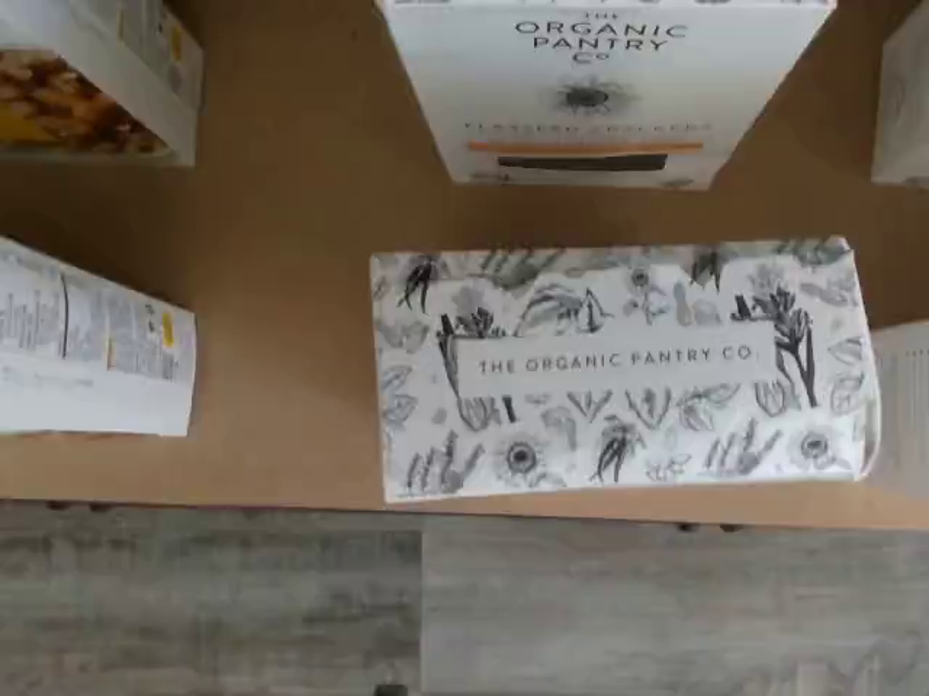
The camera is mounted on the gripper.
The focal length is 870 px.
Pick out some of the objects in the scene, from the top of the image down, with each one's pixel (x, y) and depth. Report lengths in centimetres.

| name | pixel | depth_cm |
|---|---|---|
| white food box | [82, 80] | 31.5 |
| white food box | [621, 93] | 29.0 |
| white food box | [80, 351] | 29.9 |
| white floral box | [524, 370] | 21.6 |

